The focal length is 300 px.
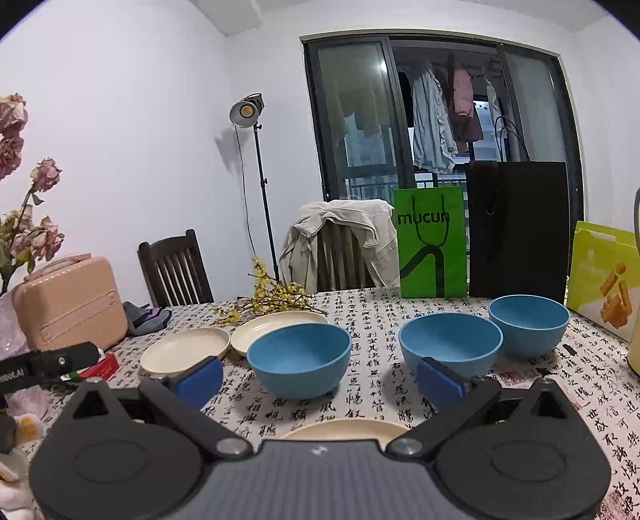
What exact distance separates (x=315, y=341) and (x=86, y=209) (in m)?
0.871

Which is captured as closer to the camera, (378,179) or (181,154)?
(181,154)

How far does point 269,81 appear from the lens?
1.815m

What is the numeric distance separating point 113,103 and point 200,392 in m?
1.276

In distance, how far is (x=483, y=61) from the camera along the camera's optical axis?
2051 millimetres

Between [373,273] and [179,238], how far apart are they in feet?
3.094

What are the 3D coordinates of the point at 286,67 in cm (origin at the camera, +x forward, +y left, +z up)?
(178.3, 26.3, 167.3)

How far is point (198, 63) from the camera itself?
1.379 metres

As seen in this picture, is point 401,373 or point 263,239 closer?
point 401,373

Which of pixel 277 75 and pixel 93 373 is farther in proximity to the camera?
pixel 277 75

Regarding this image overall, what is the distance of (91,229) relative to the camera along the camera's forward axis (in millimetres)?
750

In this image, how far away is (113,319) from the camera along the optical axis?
0.646 m

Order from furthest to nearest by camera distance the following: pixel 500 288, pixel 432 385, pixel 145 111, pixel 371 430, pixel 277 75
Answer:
pixel 277 75 → pixel 145 111 → pixel 500 288 → pixel 371 430 → pixel 432 385

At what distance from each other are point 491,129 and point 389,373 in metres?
3.415

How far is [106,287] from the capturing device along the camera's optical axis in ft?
2.079

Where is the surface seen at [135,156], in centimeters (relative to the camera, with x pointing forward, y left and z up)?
(96.3, 76.5, 54.7)

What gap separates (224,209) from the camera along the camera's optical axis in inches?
71.67

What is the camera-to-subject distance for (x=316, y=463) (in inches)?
2.00

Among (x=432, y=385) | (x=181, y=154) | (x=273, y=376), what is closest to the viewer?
(x=432, y=385)

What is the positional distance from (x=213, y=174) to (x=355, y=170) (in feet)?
3.478

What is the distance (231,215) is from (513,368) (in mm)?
1887

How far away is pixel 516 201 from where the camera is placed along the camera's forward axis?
54.8 centimetres

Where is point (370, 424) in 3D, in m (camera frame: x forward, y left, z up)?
(0.308, -0.055, -0.152)
